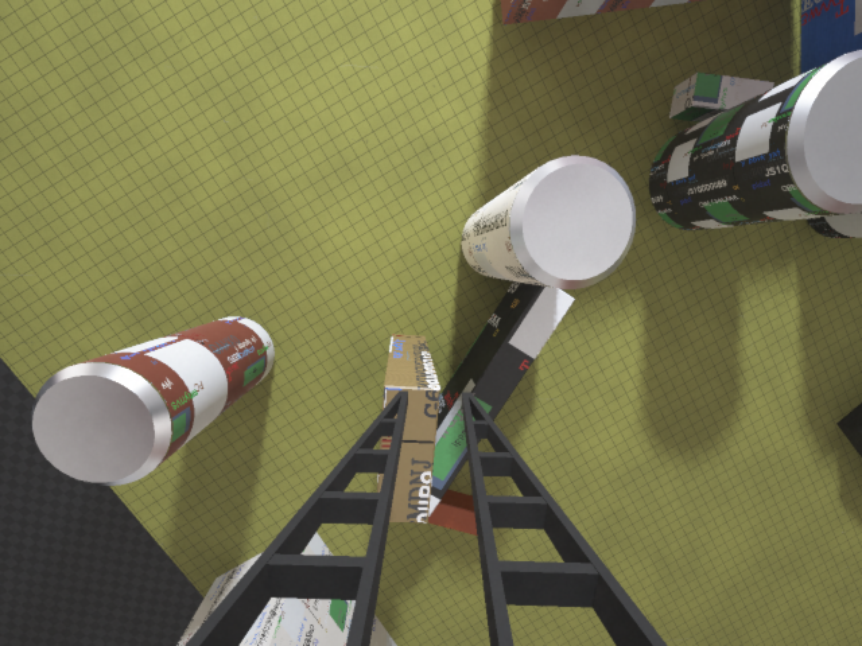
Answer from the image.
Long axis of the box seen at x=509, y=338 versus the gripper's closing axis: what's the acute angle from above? 59°
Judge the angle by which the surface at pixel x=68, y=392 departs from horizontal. 0°
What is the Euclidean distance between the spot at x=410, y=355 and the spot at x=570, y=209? 11.9 centimetres
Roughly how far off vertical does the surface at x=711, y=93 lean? 90°
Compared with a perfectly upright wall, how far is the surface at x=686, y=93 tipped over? 0°
